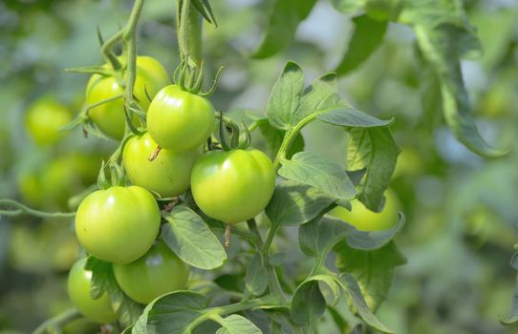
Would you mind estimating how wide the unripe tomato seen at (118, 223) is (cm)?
The physical width of the unripe tomato seen at (118, 223) comes out to 6.2 cm.

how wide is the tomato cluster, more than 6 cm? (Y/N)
Y

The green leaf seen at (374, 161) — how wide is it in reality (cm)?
In reality, the green leaf seen at (374, 161) is 3.8 cm wide.

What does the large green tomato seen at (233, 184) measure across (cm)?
For the large green tomato seen at (233, 184), the width is 6.0 cm.

